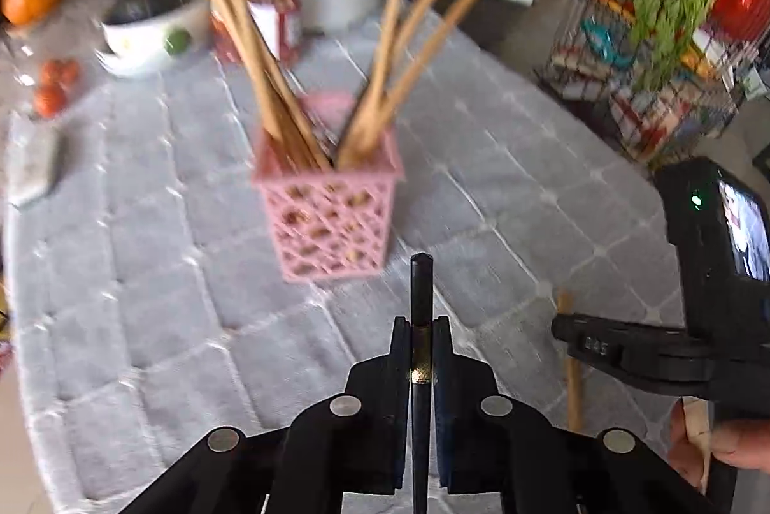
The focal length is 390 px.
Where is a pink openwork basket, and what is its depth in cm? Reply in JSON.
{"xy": [330, 221], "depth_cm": 21.4}
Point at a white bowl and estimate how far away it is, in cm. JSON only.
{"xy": [135, 43], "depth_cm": 30.4}
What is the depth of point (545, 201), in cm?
33.9
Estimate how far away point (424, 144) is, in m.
0.356
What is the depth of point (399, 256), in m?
0.281
